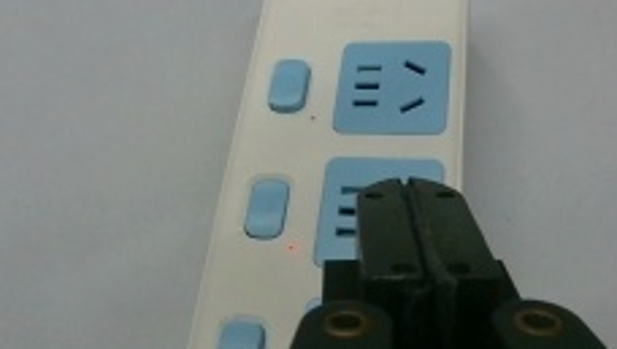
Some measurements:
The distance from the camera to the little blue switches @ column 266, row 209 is 0.172 metres.
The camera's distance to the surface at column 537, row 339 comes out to 0.066 metres.
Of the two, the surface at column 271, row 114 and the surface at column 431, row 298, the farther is the surface at column 271, row 114.
